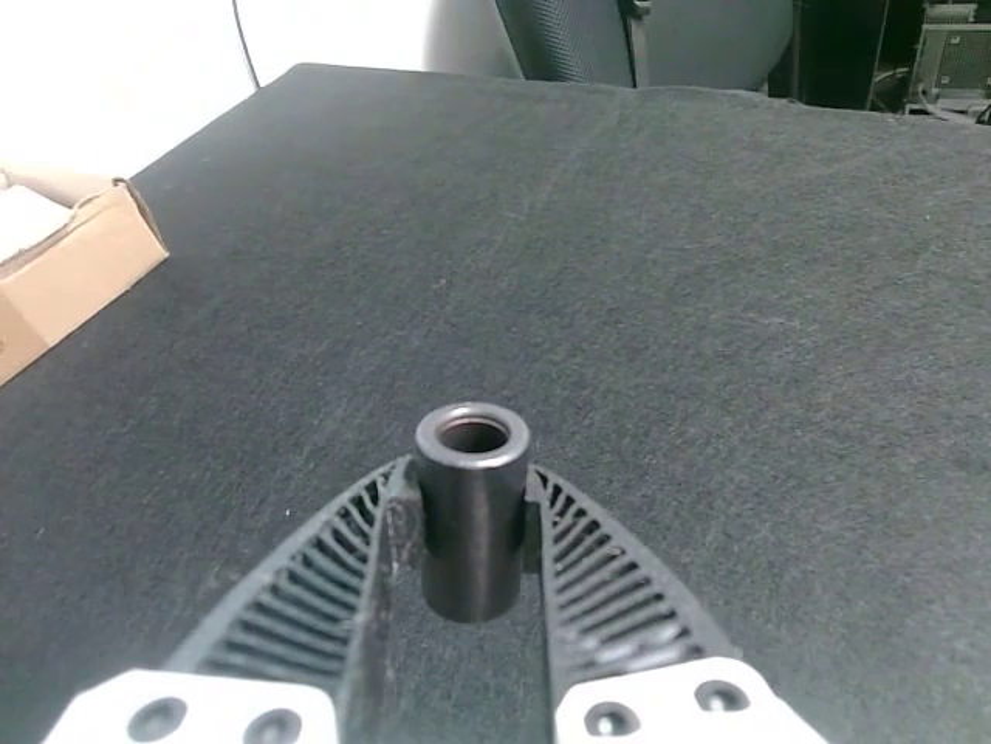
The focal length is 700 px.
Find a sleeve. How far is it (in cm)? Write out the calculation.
Position in the image: (473, 529)
Endpoints: (473, 402), (473, 622)
Size in the image = 622 − 402 = 220 px
Actual size ≈ 4.1 cm
Depth = focal length × actual size ÷ size in the image = 700 × 4.1 ÷ 220 = 13.0 cm
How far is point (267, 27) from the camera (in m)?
0.57
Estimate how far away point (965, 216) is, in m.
0.31
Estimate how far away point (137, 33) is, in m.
0.50
